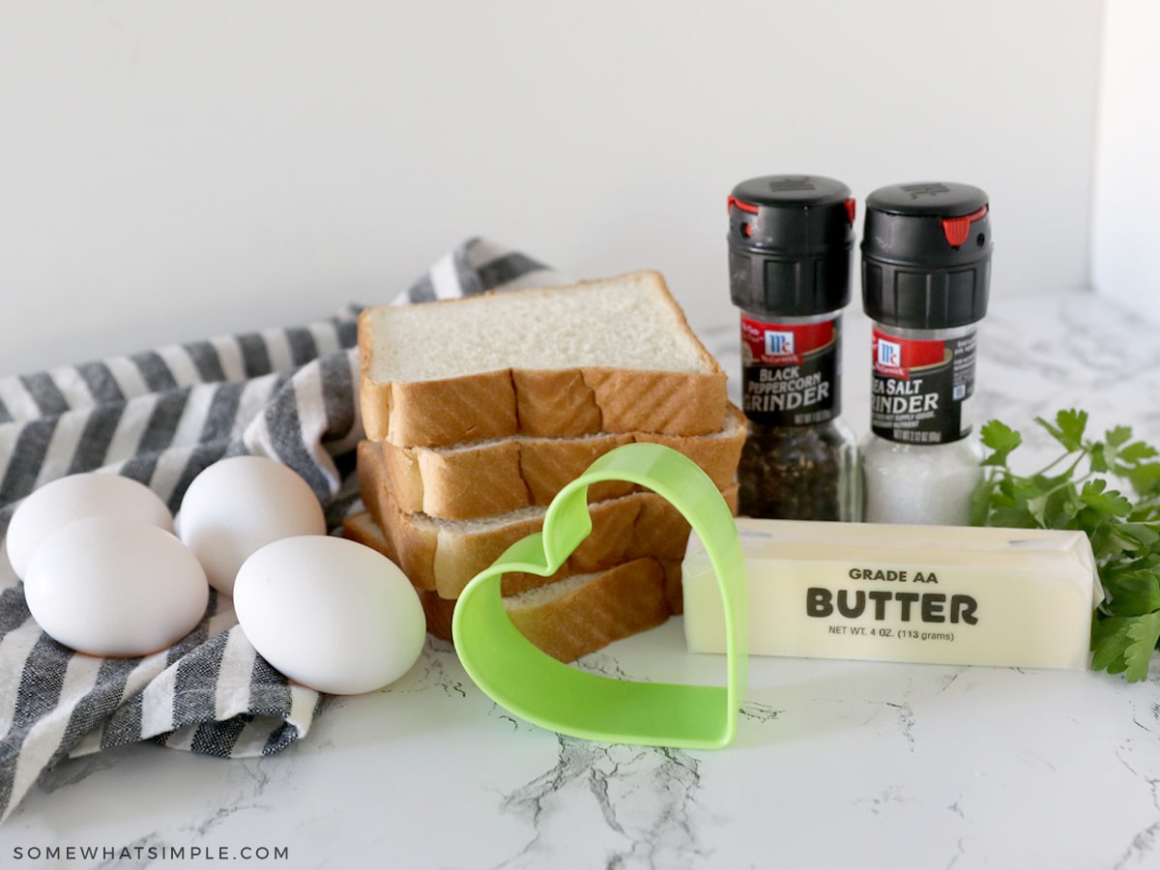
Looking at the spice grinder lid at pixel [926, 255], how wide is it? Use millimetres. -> 44 millimetres
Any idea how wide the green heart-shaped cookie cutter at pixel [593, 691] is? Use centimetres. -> 8.6 centimetres
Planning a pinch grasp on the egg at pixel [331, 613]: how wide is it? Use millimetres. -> 43 millimetres
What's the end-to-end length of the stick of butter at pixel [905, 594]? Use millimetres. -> 123 millimetres
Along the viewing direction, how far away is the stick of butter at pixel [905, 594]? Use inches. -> 22.0 inches
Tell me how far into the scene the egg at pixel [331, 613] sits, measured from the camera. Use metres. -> 0.541 metres
